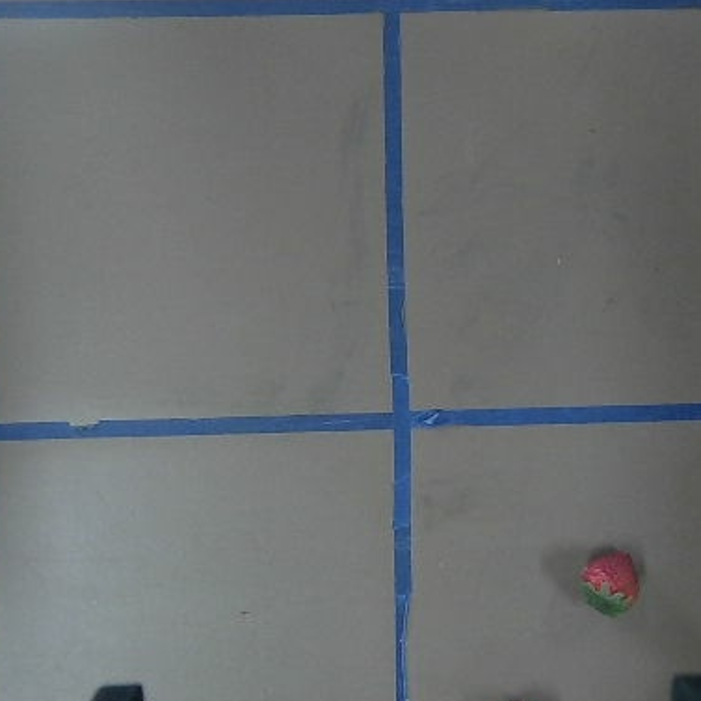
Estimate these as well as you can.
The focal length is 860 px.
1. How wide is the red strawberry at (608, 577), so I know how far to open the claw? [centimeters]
A gripper closing on the red strawberry at (608, 577) needs an opening of about 3.1 centimeters.
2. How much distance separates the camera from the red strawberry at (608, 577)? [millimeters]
The red strawberry at (608, 577) has a depth from the camera of 482 millimeters.
